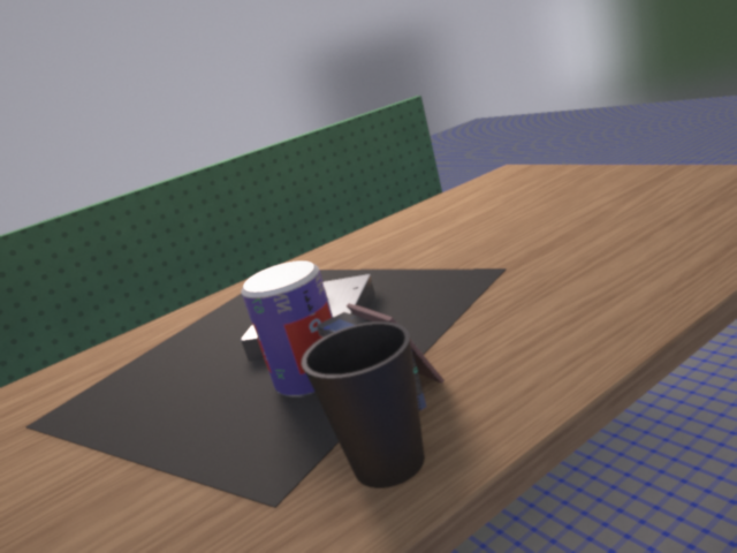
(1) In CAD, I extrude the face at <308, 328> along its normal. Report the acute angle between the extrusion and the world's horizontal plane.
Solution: About 0 degrees
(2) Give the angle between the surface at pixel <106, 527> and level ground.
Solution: About 0 degrees
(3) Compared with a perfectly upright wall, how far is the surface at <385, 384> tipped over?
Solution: About 7 degrees
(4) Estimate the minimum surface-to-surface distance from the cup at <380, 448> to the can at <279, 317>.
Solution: About 3.8 in
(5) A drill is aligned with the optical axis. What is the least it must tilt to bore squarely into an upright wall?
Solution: About 19 degrees
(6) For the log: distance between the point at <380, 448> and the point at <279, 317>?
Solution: About 6.9 in
